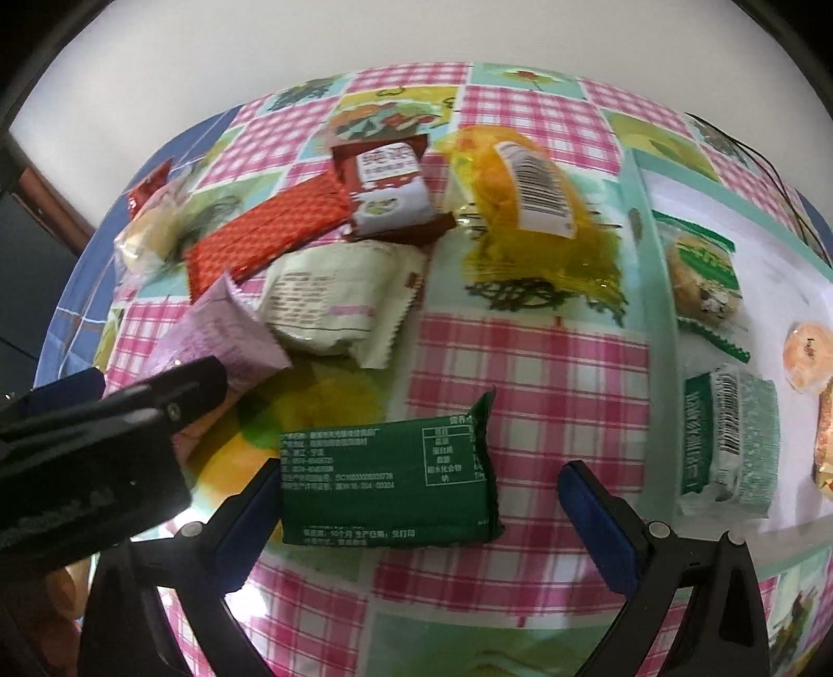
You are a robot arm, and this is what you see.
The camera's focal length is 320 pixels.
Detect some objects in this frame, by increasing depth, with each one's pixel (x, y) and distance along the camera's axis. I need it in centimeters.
dark green snack packet: [422, 482]; 9.2 cm
yellow snack packet: [538, 224]; 10.0 cm
pink snack packet: [221, 324]; 10.9 cm
clear plastic snack packet: [353, 299]; 12.3 cm
red snack packet: [302, 212]; 16.2 cm

